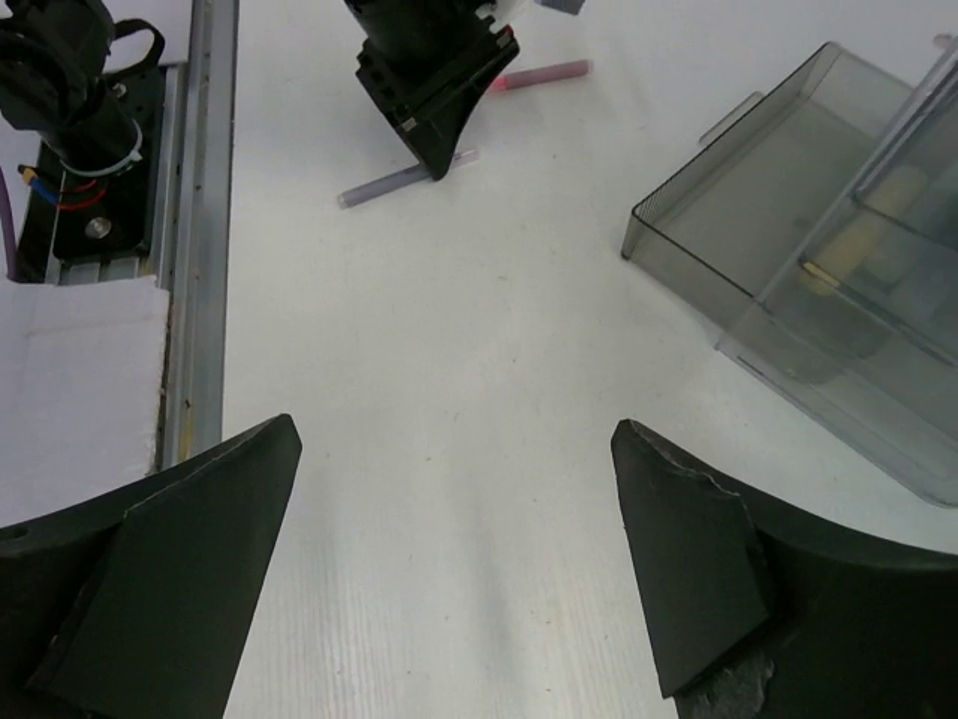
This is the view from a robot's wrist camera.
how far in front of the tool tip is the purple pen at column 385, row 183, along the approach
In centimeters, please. 32.5 centimeters or so.
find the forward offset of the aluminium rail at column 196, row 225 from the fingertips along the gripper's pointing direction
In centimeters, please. Close to 30.4 centimeters.
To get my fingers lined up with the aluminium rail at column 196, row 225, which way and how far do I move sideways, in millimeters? For the aluminium rail at column 196, row 225: 224 millimeters left.
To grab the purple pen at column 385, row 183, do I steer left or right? My answer: left.
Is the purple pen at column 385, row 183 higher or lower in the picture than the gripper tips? The purple pen at column 385, row 183 is higher in the picture.
